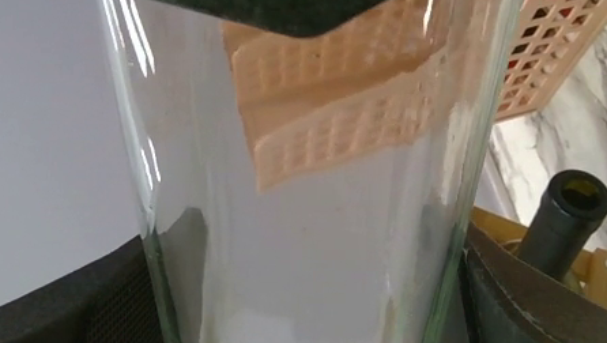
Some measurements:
the spot at pixel (61, 210) range from camera ... 63 cm
depth at the spot at pixel (534, 139) ... 56 cm
the spot at pixel (97, 154) or the spot at pixel (268, 217) farther away ... The spot at pixel (97, 154)
depth of the spot at pixel (487, 293) ... 9 cm
the spot at pixel (261, 195) range from camera ... 9 cm
range to the spot at pixel (12, 68) ... 66 cm
estimated 3D distance, the spot at pixel (61, 210) to the spot at pixel (12, 68) ... 17 cm
